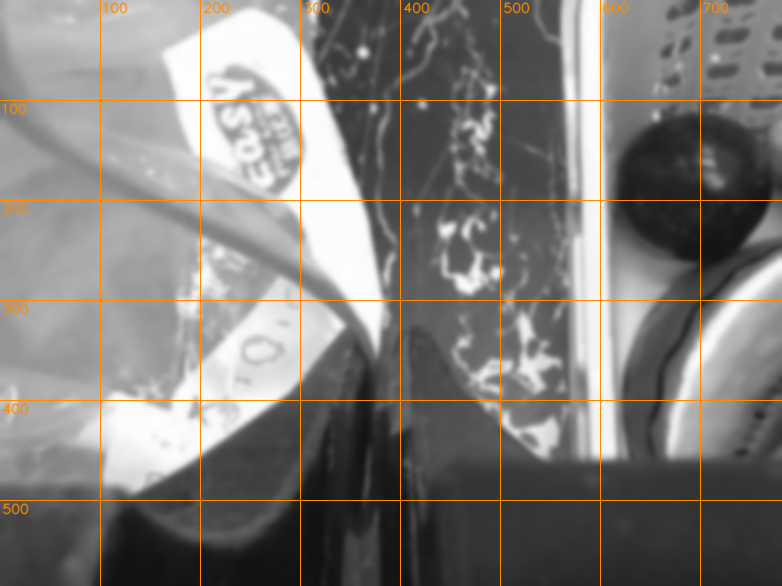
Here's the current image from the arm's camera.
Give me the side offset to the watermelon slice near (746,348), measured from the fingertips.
5.3 inches right
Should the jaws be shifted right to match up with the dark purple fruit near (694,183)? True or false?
true
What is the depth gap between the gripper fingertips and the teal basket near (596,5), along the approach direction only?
roughly 5.5 inches
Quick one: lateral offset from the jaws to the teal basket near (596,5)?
2.5 inches right
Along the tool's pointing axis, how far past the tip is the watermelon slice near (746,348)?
roughly 3.7 inches
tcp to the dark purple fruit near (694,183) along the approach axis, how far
roughly 6.2 inches
